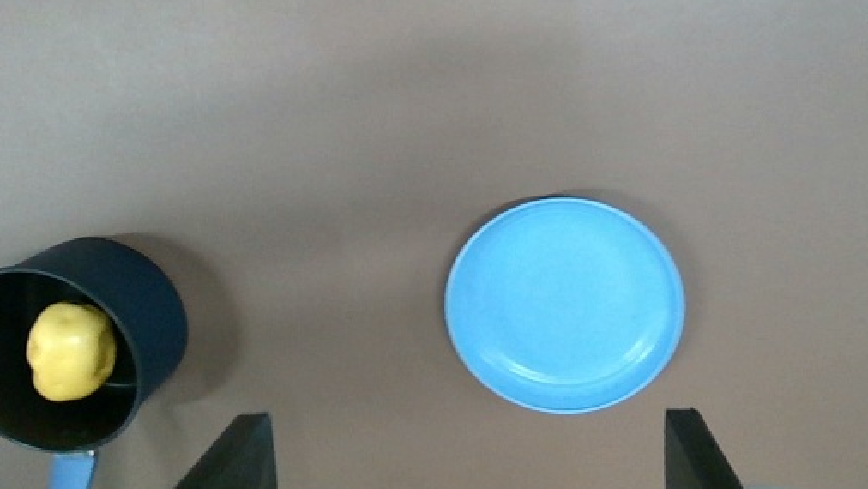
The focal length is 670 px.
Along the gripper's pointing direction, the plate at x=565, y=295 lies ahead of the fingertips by 402 mm.
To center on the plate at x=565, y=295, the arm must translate right.
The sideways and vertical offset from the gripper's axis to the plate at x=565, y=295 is 59 mm right and 88 mm down.
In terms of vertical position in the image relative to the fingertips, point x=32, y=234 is further up.
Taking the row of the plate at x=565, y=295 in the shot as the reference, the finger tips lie below it.
